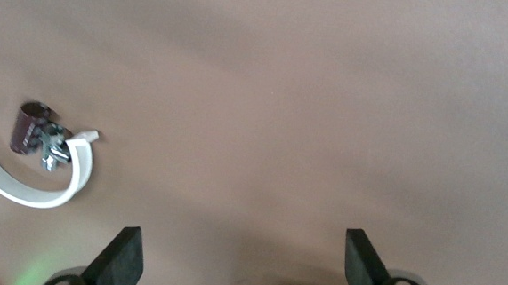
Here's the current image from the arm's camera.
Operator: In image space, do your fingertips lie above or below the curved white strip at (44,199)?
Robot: The fingertips appear below the curved white strip at (44,199) in the photo.
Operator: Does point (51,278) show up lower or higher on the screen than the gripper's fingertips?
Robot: Point (51,278) is lower in the frame.
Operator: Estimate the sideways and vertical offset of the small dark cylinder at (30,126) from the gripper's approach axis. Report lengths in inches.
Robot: Move 10.1 in left and 1.3 in up.
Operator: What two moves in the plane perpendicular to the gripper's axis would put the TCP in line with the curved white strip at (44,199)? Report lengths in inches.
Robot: Go 11.0 in left and 2.7 in down.
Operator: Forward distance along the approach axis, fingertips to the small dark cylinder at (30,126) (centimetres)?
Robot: About 22.8 cm along the axis.
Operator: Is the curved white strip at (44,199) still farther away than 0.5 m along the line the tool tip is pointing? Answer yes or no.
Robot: No.
